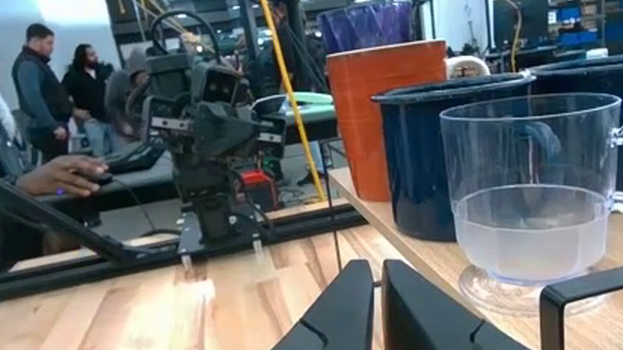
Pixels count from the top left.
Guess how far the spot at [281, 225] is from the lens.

About 32 inches.

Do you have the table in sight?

Yes.

